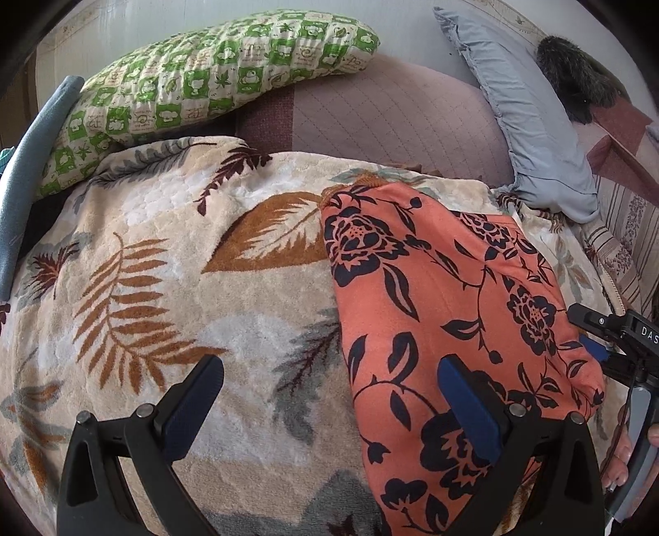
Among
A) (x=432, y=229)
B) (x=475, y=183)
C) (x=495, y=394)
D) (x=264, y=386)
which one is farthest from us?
(x=475, y=183)

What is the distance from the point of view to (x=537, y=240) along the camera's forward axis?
32.8 centimetres

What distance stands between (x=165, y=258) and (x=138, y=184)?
0.165 m

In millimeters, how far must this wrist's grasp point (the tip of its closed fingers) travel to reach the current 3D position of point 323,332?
52

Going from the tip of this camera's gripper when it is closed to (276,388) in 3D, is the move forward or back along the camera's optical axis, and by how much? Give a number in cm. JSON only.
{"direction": "forward", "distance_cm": 2.1}

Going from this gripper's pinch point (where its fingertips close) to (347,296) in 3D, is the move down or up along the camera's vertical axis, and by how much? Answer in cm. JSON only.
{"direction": "up", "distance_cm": 2.7}

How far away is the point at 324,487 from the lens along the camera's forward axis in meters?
0.115

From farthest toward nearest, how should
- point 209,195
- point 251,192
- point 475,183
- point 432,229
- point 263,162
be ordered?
point 475,183
point 263,162
point 251,192
point 209,195
point 432,229

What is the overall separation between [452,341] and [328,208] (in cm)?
14.8

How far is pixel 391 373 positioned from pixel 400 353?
0.037 feet

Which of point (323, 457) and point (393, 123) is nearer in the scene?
point (323, 457)

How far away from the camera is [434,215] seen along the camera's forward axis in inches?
8.41

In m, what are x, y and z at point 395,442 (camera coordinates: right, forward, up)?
(0.032, 0.101, -0.076)

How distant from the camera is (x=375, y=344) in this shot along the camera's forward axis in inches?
5.07

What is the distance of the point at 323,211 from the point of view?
219 millimetres

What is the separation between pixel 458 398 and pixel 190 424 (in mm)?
103

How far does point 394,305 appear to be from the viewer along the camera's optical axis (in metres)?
0.136

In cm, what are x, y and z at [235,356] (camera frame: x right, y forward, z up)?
(-6.4, 15.9, -5.0)

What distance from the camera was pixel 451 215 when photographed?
0.212 metres

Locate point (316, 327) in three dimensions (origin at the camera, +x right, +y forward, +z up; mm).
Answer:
(-9, 184, -32)

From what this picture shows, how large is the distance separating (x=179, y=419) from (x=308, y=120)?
42.2 centimetres

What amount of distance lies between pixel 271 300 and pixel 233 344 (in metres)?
0.047

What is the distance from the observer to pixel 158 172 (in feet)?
0.875

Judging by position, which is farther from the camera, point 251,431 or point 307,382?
point 307,382

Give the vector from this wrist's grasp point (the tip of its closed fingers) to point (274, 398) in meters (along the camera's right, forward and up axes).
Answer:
(-0.034, 0.016, -0.039)

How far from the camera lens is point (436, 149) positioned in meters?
0.395

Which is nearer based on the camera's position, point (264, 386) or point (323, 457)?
point (323, 457)
